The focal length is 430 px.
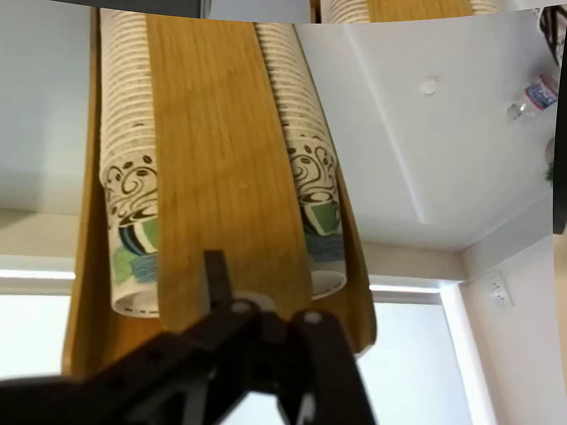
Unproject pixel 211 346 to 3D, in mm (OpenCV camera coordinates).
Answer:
(-17, 32, 105)

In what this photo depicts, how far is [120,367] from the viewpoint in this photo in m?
0.09

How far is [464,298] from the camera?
3.444 ft

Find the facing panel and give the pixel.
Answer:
(226, 159)

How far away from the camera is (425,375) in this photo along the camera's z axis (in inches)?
3.52

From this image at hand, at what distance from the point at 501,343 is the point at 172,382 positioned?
1098mm

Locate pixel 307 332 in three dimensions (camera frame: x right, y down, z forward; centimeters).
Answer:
(0.6, 2.7, 9.8)

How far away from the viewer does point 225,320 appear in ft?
0.37

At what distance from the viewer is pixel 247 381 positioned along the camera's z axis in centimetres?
11.6

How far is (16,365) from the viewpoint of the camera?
866 mm

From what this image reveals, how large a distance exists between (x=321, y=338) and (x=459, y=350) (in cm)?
102.8

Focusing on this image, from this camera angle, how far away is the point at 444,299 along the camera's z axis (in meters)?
1.04

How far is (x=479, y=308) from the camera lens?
40.93 inches
